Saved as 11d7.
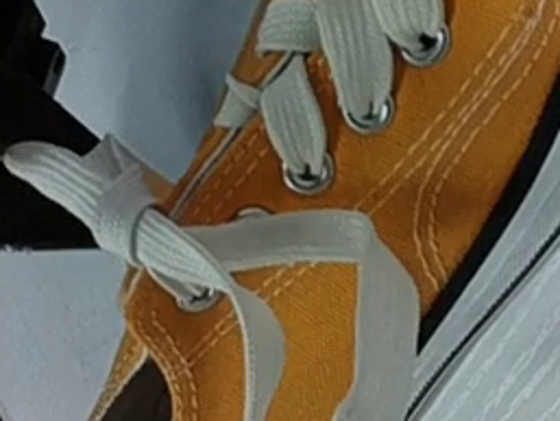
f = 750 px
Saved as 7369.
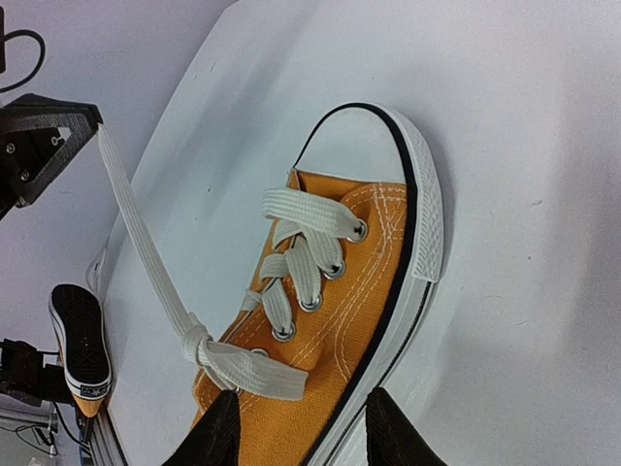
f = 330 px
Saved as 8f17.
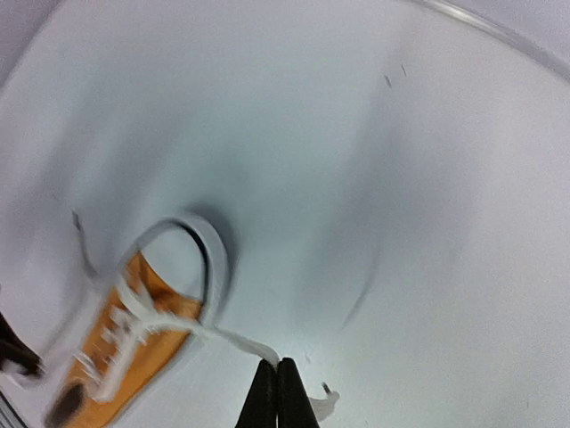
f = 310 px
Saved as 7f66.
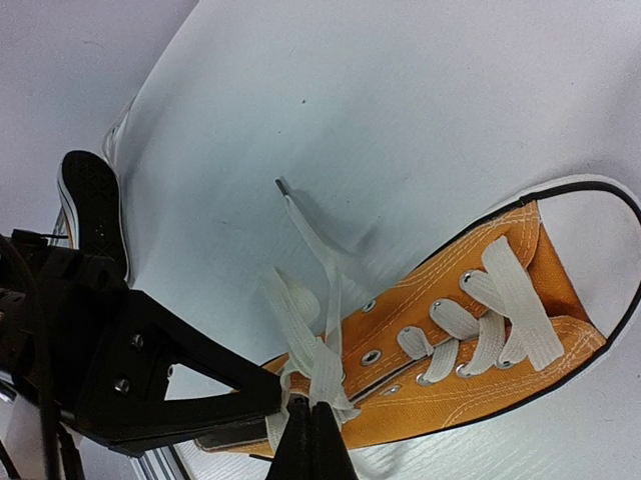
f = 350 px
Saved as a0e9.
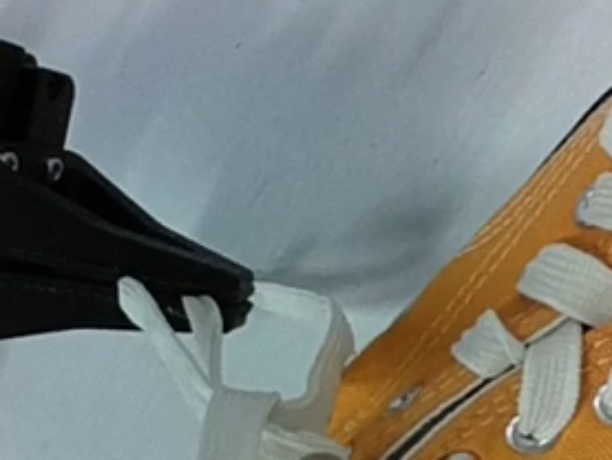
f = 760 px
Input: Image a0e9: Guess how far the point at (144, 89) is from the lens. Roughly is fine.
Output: 13 inches
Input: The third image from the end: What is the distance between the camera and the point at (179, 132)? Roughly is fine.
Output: 12 inches
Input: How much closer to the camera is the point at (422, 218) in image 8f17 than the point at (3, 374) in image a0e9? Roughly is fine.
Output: 6 inches
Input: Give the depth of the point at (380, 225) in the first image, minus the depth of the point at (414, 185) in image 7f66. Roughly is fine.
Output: -2 inches
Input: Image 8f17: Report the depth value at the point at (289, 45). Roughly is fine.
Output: 11 inches
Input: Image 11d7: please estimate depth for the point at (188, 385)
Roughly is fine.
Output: 6 inches
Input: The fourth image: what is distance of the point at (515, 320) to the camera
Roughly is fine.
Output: 4 inches
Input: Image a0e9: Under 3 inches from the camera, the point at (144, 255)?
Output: no
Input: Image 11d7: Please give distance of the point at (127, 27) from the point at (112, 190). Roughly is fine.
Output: 7 inches
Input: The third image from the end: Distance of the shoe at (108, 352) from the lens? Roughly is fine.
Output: 8 inches
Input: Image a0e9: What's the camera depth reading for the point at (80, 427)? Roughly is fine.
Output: 12 inches
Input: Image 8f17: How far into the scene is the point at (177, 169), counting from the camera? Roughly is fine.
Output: 11 inches
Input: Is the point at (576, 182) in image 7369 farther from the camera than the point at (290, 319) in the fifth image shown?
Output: no
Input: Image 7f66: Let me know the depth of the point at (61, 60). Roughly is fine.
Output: 15 inches
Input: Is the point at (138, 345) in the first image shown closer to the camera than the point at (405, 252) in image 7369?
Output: no
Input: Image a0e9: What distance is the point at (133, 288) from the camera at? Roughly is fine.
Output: 6 inches
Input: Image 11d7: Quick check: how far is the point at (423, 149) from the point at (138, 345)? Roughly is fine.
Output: 3 inches
